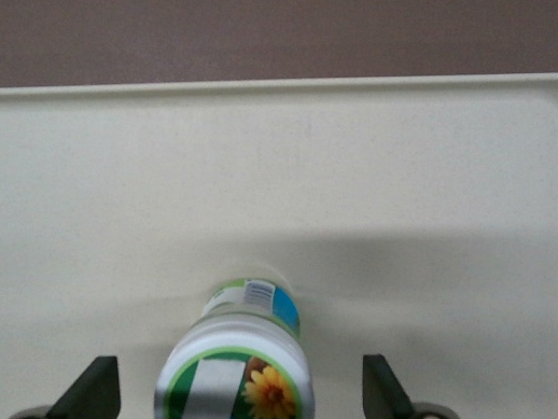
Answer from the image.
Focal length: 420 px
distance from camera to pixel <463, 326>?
~8.7 inches.
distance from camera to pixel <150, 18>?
~8.3 inches.
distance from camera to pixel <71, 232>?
~8.5 inches.
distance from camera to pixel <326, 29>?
~8.3 inches.
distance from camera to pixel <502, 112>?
~8.3 inches.
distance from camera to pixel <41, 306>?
~8.6 inches.
